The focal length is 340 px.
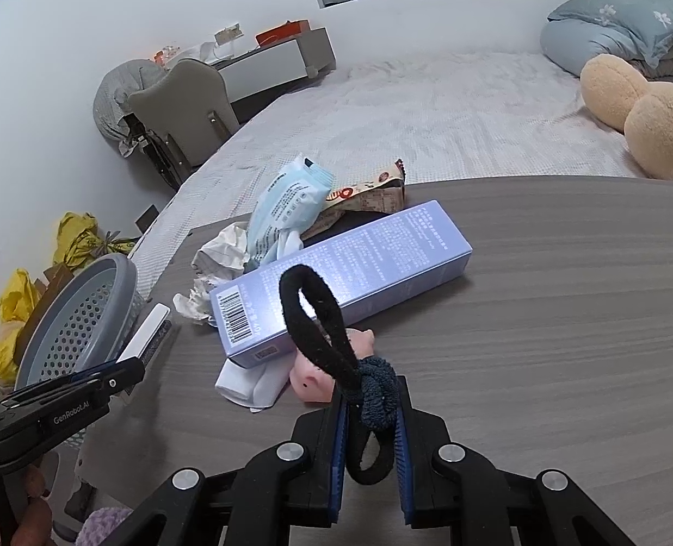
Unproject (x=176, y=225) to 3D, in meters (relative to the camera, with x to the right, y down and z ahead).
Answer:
(-0.352, -0.112, 0.671)

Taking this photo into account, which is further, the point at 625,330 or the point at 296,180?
the point at 296,180

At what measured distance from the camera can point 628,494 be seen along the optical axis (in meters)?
0.081

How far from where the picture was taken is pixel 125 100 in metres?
1.121

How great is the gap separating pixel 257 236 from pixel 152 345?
12.1cm

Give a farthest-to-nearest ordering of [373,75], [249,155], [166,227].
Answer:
1. [373,75]
2. [249,155]
3. [166,227]

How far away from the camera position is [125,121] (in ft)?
3.957

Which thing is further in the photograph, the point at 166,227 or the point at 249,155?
the point at 249,155

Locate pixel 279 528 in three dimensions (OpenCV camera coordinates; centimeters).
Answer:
(-1.2, 4.8, 5.0)

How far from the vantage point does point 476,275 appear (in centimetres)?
20.6

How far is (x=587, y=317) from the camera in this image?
0.510 feet

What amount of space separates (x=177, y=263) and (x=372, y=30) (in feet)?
5.324

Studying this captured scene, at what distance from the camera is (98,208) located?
1.317 metres

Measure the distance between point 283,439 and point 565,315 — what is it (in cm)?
17.9

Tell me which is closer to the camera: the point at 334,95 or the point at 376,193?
the point at 376,193

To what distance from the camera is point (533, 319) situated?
0.554 feet

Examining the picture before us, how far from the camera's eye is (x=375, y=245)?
0.191 metres

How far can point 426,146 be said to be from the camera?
57.8cm

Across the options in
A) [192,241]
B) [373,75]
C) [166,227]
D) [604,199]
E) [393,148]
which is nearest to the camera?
[604,199]

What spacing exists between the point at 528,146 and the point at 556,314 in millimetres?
472

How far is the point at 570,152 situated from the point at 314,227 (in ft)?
1.640

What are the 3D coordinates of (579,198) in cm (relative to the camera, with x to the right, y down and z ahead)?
(20.6, -7.2, 22.9)

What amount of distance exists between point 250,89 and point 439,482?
160.9 cm
